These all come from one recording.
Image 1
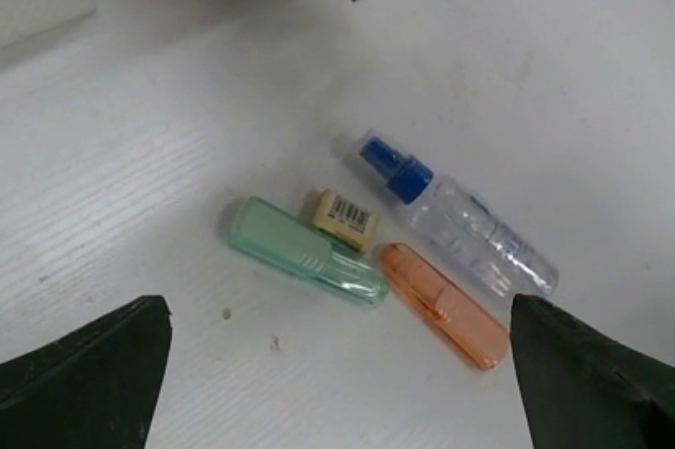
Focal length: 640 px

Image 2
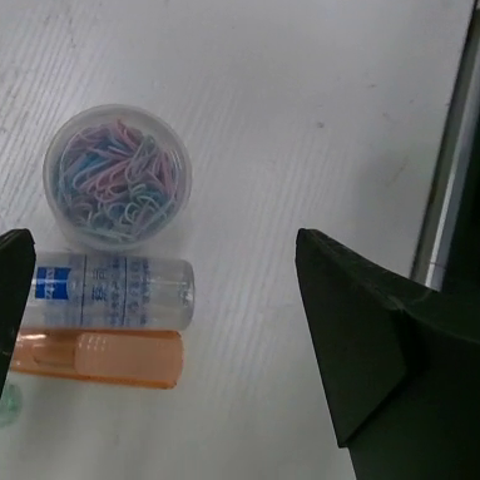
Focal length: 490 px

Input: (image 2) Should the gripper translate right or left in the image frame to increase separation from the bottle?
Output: right
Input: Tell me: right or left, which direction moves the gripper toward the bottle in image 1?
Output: right
